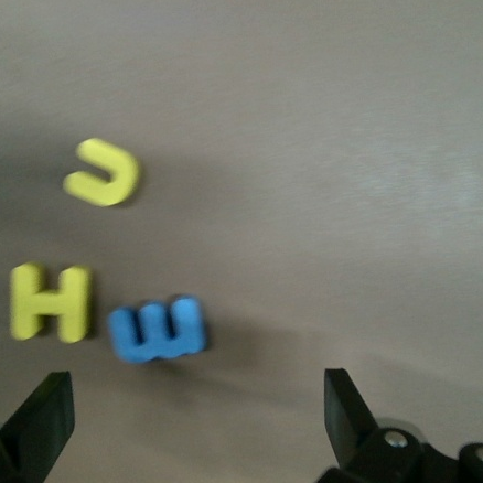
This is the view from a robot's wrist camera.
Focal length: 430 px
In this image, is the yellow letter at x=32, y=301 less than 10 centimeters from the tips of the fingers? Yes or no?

Yes

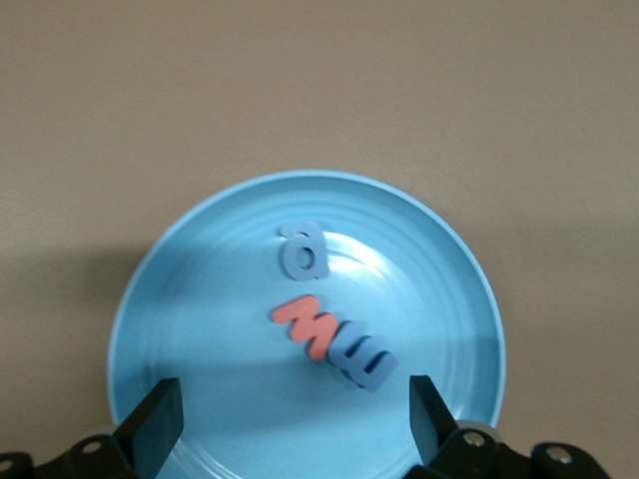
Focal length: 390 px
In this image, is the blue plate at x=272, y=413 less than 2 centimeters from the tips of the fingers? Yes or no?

No

